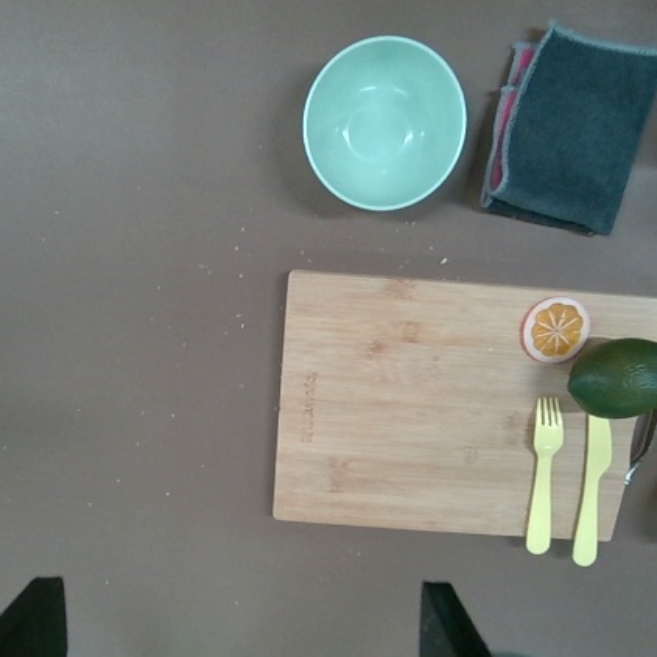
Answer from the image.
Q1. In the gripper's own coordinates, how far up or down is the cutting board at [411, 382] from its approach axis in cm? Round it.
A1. Up by 1cm

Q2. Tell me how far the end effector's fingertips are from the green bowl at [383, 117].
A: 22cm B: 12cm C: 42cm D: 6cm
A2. C: 42cm

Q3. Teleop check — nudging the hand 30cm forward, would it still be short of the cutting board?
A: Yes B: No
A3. A: Yes

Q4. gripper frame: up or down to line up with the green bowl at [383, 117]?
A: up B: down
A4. A: up

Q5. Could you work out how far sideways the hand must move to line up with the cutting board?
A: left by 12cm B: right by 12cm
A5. B: right by 12cm

